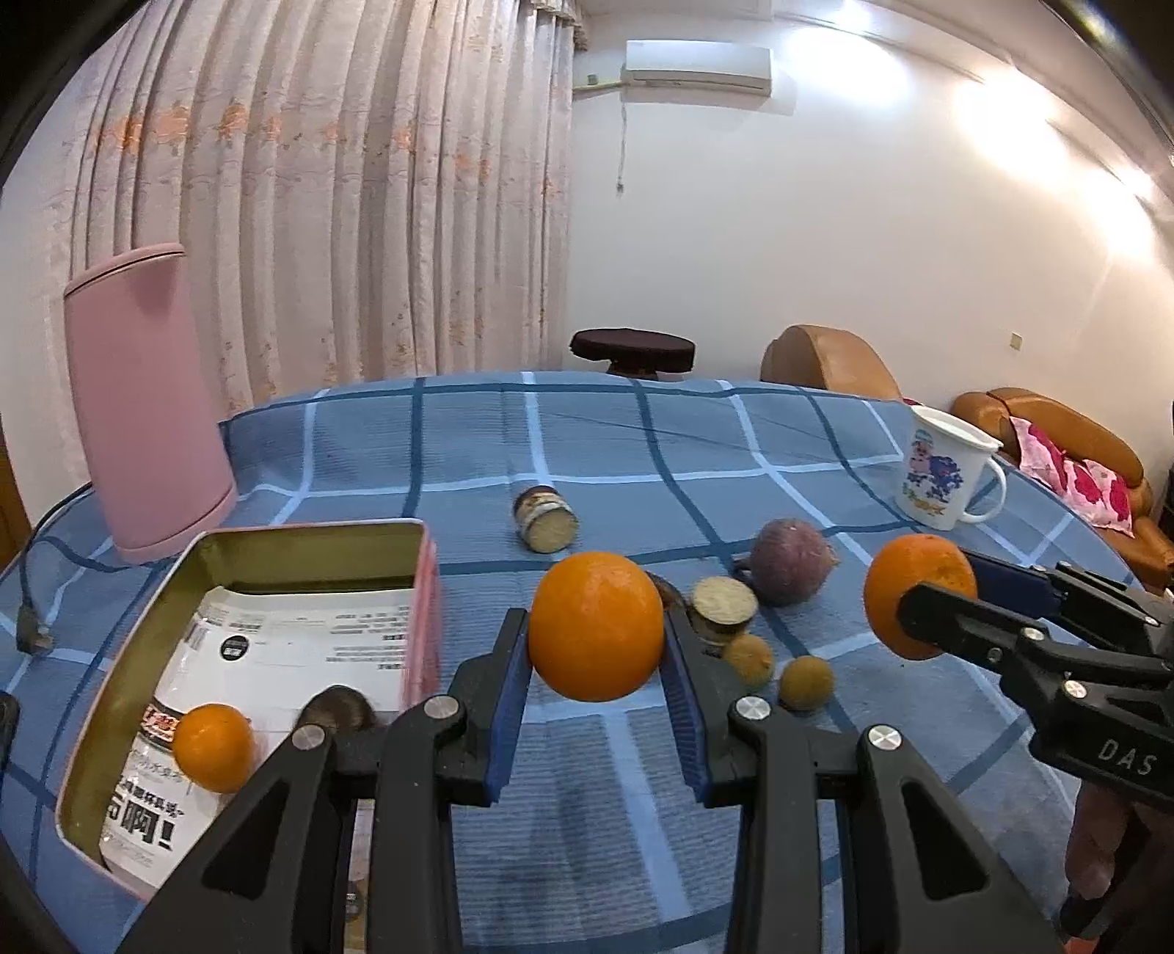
Query: Were the orange at pixel (596, 614) and the purple fruit at pixel (792, 558) swapped, would the camera then see the purple fruit at pixel (792, 558) to the left or right of the orange at pixel (596, 614)?
Result: left
Query: A crop window is centered on the orange at pixel (596, 614). To re-center it on the purple fruit at pixel (792, 558), which way should it slide, left or right?
Result: right
Query: Suppose a radar at the camera lens pinged once. Would the echo off the purple fruit at pixel (792, 558) arrive after the echo off the orange at pixel (596, 614)?
Result: yes
